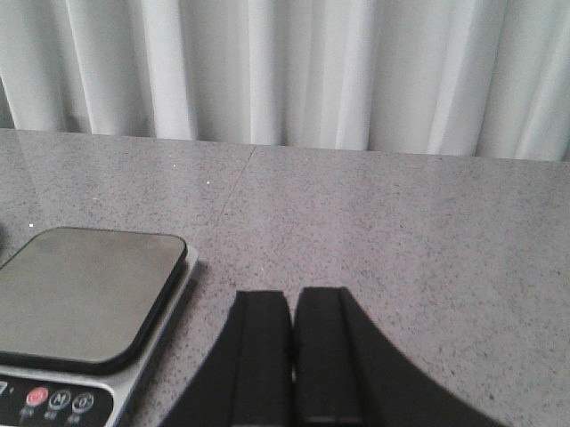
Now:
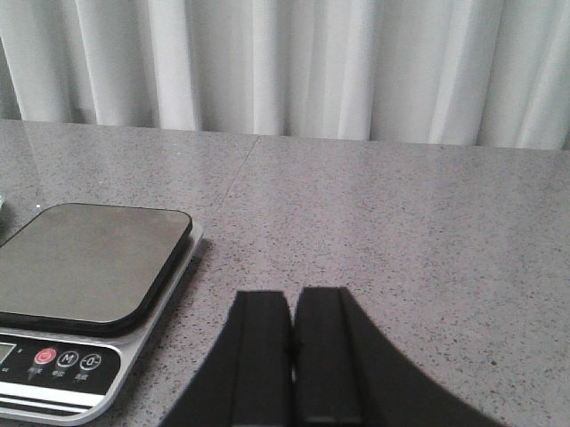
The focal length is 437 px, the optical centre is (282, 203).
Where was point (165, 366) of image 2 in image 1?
[159, 403]
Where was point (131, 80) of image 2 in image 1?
[126, 88]
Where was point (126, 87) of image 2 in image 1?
[120, 96]
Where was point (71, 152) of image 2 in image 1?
[65, 164]
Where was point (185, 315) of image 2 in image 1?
[180, 346]
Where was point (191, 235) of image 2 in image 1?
[186, 260]
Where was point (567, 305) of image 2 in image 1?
[566, 334]
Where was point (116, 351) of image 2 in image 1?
[109, 391]
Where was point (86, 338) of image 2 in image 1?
[79, 376]
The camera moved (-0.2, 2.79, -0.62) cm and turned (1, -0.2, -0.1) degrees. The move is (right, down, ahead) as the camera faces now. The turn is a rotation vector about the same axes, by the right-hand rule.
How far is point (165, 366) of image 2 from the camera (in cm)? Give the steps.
Match in image 1: (159, 403)
Lens distortion: small
Without the rotation = (159, 403) rotated by (-1, 0.2, 0.1) degrees = (159, 412)
Parallax in y = 412 - 366 = 46 px
Pixels from centre = 412 - 203 = 209 px
Depth = (focal length * move down - pixels from centre * move ahead) / parallax = (437 * 2.79 - 209 * (-0.62)) / 46 = (1219.23 - (-129.58)) / 46 = 1348.81 / 46 = 29.3 cm
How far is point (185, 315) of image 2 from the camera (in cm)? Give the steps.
Match in image 1: (180, 346)
Lens distortion: small
Without the rotation = (180, 346) rotated by (-1, 0.2, 0.1) degrees = (181, 354)
Parallax in y = 354 - 315 = 39 px
Pixels from centre = 354 - 203 = 151 px
Depth = (focal length * move down - pixels from centre * move ahead) / parallax = (437 * 2.79 - 151 * (-0.62)) / 39 = (1219.23 - (-93.62)) / 39 = 1312.85 / 39 = 33.7 cm
